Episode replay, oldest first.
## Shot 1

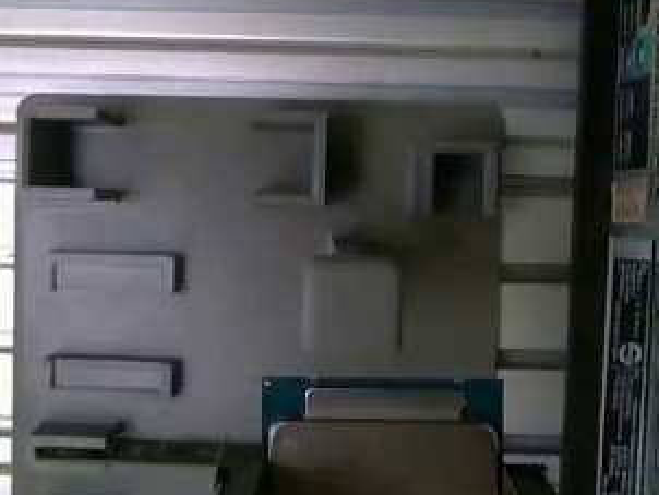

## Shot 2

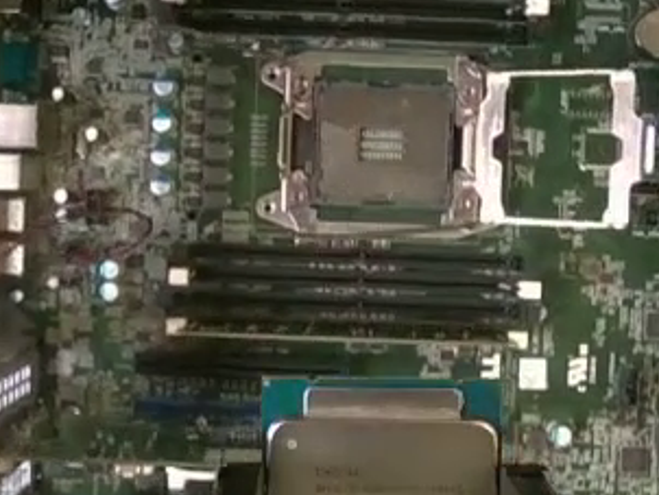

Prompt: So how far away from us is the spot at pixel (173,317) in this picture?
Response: 0.352m.

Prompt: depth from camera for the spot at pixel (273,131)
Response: 0.363m.

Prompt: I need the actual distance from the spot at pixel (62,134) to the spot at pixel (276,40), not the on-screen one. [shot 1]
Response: 0.104m.

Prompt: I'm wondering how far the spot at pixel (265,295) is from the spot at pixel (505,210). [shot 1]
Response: 0.115m.

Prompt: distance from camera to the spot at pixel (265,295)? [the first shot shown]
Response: 0.388m.

